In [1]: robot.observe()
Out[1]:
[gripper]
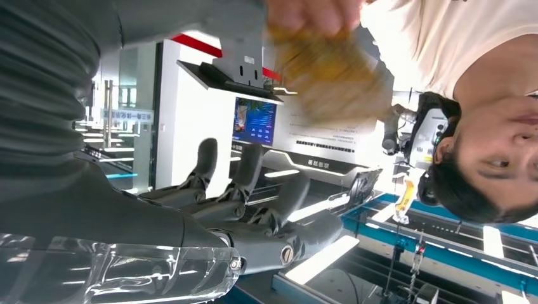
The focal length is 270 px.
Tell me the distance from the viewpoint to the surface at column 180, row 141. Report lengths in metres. 3.47 metres
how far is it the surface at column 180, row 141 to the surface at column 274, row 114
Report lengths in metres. 5.48 metres
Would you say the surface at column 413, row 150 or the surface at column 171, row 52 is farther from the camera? the surface at column 171, row 52
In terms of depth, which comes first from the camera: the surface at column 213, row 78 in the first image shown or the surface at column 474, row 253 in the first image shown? the surface at column 213, row 78 in the first image shown
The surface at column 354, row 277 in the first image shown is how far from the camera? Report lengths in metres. 3.34 metres
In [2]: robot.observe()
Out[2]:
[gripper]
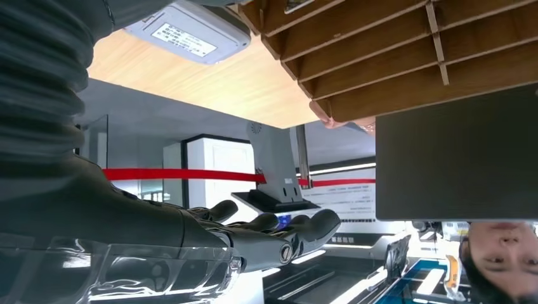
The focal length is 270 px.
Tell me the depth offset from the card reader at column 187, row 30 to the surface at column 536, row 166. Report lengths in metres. -0.06 metres
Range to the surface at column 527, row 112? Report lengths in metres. 0.24 metres
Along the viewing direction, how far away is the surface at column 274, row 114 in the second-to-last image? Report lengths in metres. 8.67 metres
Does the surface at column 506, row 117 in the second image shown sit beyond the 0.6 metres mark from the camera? no
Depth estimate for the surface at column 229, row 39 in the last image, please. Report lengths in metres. 0.30 metres
